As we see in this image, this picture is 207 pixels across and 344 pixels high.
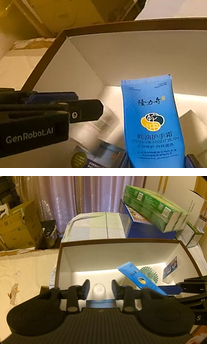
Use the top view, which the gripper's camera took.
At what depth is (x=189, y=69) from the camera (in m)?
0.24

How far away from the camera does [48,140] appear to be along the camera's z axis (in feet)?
0.43

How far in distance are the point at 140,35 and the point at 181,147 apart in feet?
0.43

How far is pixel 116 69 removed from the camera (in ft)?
1.02

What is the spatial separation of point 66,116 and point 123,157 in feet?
0.14

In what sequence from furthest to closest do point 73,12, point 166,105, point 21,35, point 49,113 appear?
point 21,35, point 73,12, point 166,105, point 49,113

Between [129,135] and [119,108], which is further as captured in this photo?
[119,108]

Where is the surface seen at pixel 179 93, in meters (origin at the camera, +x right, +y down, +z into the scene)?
(0.095, 0.012, 0.289)

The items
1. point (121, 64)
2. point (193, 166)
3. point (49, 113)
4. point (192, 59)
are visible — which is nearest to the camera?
point (193, 166)

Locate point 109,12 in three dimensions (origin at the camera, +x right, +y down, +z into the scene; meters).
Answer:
(0.020, -0.326, 1.064)

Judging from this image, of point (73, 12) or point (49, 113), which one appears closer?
point (49, 113)

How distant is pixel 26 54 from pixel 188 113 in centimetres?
121.2

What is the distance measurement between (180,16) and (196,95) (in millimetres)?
180

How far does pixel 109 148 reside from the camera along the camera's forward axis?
24.7 cm

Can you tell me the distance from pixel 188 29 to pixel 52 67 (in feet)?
0.54

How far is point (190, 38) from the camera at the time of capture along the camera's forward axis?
0.20 meters

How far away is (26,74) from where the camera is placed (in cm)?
117.9

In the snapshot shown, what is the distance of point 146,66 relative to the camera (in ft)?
0.91

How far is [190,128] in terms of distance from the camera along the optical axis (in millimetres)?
229

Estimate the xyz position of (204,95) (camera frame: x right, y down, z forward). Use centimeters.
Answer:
(11.9, 1.3, 26.6)

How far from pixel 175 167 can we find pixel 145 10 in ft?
1.26

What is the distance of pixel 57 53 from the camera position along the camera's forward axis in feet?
0.96

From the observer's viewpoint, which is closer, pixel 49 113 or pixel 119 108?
pixel 49 113
